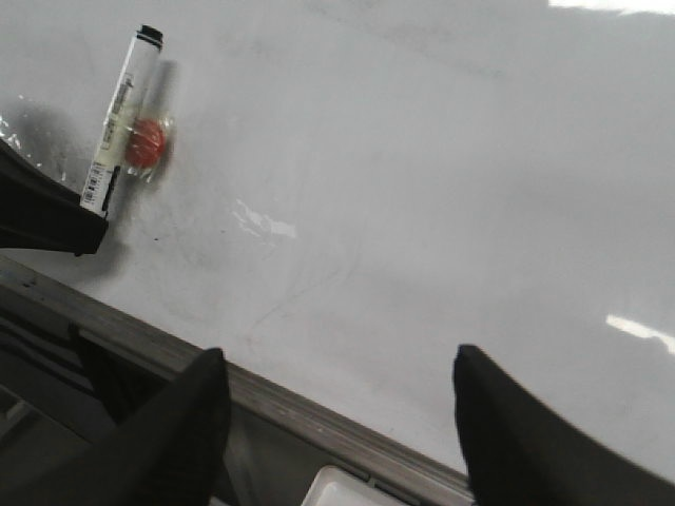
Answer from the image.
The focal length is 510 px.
- pixel 580,76 z-depth: 224 millimetres
- nearer of pixel 541,322 and pixel 75,59: pixel 541,322
- excess range of pixel 120,247 relative to pixel 386,150: 71 millimetres
- greater camera distance (pixel 508,478, pixel 591,249): pixel 591,249
